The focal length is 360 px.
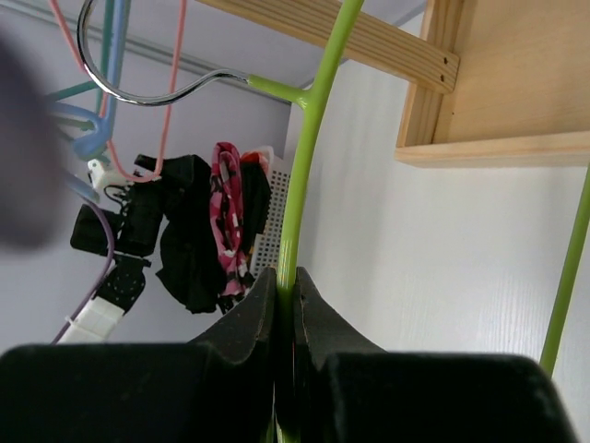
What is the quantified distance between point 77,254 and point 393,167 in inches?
27.98

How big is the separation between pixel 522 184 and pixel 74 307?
2.919 feet

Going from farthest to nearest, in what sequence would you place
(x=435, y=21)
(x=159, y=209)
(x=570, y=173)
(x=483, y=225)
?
(x=159, y=209) → (x=435, y=21) → (x=483, y=225) → (x=570, y=173)

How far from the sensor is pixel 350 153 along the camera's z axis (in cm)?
65.8

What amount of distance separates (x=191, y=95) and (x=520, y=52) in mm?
743

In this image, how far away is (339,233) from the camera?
647 mm

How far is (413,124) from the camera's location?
45.7cm

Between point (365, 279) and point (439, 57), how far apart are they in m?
0.32

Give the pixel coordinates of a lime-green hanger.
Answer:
[304,175]

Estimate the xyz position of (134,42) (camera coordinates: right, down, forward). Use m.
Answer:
(-0.371, -0.419, 0.825)

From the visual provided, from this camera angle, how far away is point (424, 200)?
1.574ft

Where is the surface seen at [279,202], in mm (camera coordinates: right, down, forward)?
(-31, -45, 736)

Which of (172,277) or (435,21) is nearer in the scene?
(435,21)

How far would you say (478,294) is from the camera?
1.269 feet

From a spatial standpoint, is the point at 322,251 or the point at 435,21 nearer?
the point at 435,21

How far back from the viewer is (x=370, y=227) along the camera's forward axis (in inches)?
22.53

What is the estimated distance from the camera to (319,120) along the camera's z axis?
122 mm

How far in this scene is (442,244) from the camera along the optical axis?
440 mm
